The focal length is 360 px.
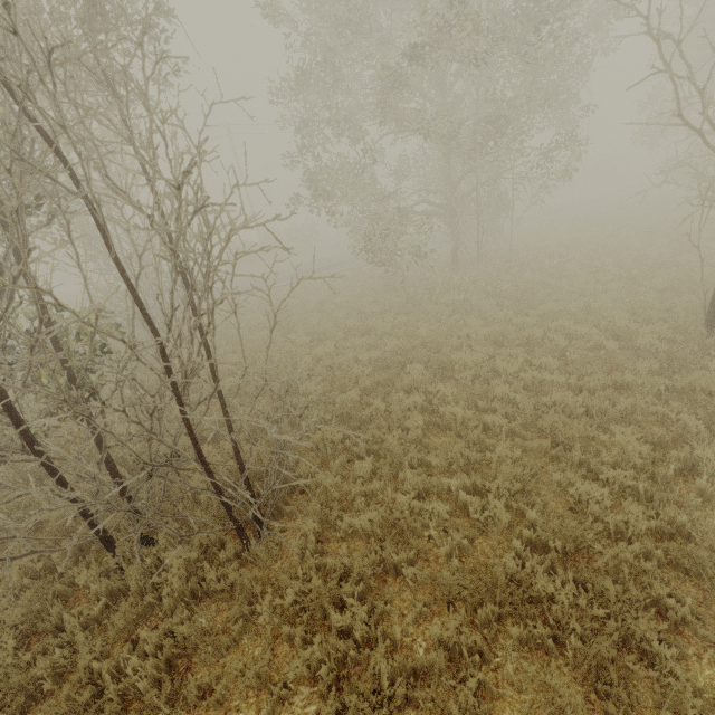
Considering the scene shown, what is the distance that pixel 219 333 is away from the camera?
15.3 metres

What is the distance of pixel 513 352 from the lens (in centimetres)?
896

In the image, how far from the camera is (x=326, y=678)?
360 cm

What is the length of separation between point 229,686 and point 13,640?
9.39ft

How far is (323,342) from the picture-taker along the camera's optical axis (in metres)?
12.7

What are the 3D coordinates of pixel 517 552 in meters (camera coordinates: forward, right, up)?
(4.52, 2.02, -2.46)

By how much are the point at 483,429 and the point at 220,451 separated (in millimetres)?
5343

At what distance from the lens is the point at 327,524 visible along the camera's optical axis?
18.6 ft

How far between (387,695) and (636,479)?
423cm

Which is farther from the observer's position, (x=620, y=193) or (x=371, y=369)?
(x=620, y=193)

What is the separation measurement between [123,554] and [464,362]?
7.55 meters

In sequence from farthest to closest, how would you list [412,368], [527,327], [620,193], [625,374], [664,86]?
[620,193], [664,86], [527,327], [412,368], [625,374]

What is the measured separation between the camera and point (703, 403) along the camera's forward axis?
592 centimetres

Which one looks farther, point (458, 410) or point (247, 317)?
point (247, 317)

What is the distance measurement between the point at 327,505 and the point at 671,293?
37.1ft

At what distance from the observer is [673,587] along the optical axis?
4023 millimetres

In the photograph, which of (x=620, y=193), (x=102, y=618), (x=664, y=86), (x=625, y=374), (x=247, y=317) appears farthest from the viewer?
(x=620, y=193)

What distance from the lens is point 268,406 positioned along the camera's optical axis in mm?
8352

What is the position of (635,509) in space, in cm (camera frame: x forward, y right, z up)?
(438, 340, -187)

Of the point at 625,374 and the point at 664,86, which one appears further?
the point at 664,86

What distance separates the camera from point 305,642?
4176 mm

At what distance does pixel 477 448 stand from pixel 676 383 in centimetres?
376
